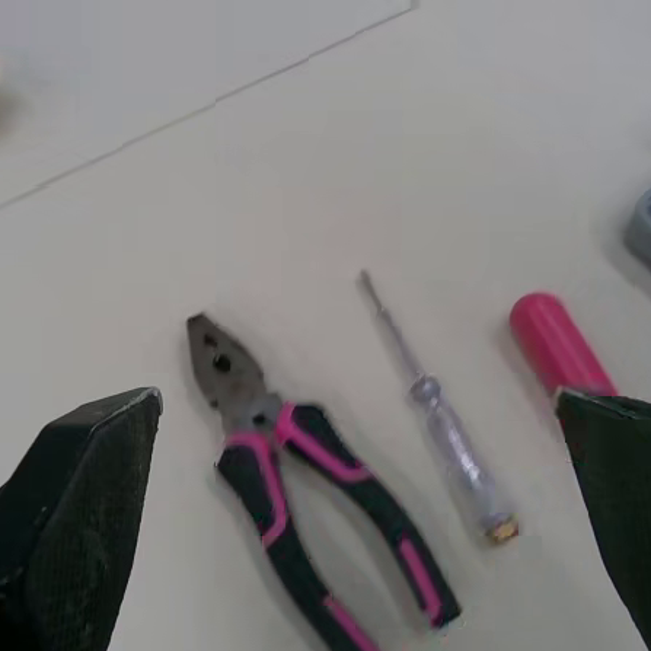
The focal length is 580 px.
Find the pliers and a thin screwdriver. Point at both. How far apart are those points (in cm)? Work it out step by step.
Pliers: pixel (261, 423), depth ≈ 22.8 cm
Thin screwdriver: pixel (498, 523), depth ≈ 21.7 cm
Gap in the image plane ≈ 9.8 cm
Depth gap = 22.8 − 21.7 = 1.1 cm
Distance = √(gap in the image plane² + depth gap²) = √(9.8² + 1.1²) = 9.9 cm
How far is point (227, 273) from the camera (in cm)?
27.9
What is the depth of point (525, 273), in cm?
27.5
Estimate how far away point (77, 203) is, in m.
0.303
